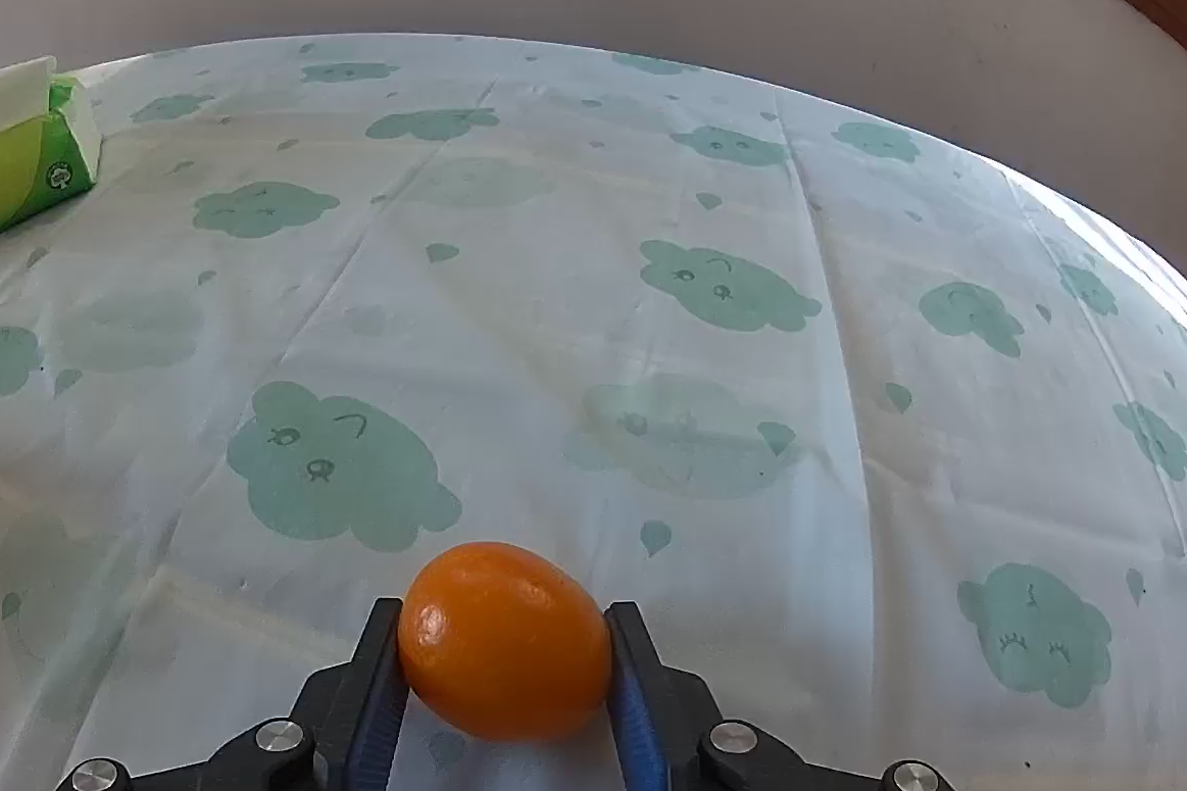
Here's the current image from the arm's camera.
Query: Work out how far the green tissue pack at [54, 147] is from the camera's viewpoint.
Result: about 23.4 centimetres
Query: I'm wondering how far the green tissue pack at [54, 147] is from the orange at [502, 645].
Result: about 33.0 centimetres
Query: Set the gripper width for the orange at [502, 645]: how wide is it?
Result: about 3.6 centimetres
